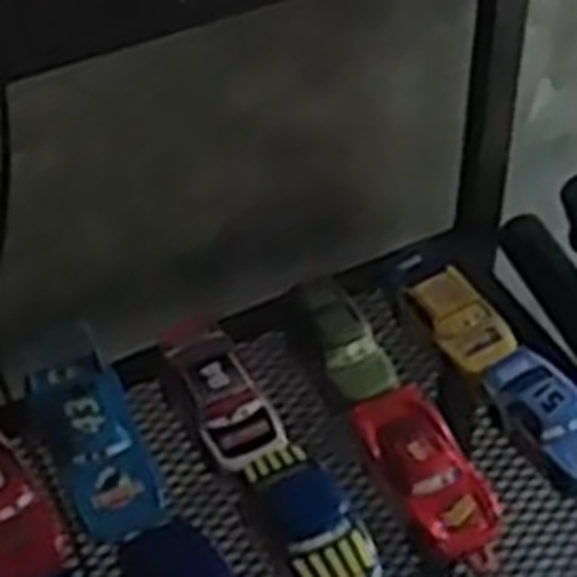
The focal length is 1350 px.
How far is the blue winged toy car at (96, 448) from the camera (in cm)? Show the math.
Opposite edges: (44, 336), (141, 533)
Real size: about 9.1 cm
Size in the image = sqrt((141 - 44)^2 + (533 - 336)^2) = 220 px
Distance = focal length * real size / size in the image = 1350 * 9.1 / 220 = 55.8 cm
